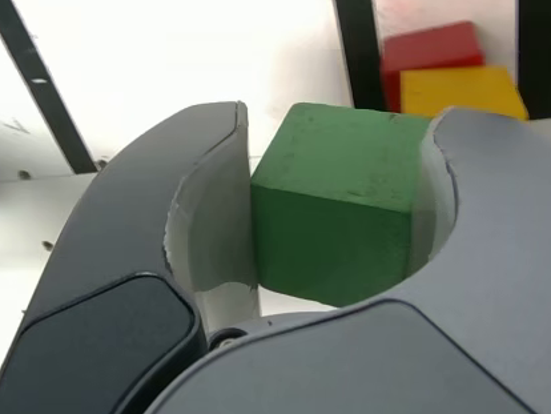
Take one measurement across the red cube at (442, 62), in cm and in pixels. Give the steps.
Physical size ≈ 4.0 cm
Opposite edges: (382, 76), (482, 54)
Apparent size = √((482 - 382)² + (76 - 54)²) = 102 px
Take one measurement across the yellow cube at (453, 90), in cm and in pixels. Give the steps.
Physical size ≈ 4.2 cm
Opposite edges: (400, 89), (517, 92)
Apparent size = √((517 - 400)² + (92 - 89)²) = 117 px
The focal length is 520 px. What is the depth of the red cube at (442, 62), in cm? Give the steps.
Distance from the camera = focal length · physical size / apparent size = 520 · 4.0 / 102 = 20.4 cm
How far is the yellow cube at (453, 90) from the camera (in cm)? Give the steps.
Distance from the camera = focal length · physical size / apparent size = 520 · 4.2 / 117 = 18.7 cm
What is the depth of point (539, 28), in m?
0.234
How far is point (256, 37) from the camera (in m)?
0.266
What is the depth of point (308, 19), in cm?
25.5
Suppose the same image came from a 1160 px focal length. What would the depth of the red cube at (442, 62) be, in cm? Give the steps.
Distance from the camera = focal length · physical size / apparent size = 1160 · 4.0 / 102 = 45.5 cm
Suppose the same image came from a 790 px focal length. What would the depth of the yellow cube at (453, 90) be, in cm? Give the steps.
Distance from the camera = focal length · physical size / apparent size = 790 · 4.2 / 117 = 28.4 cm
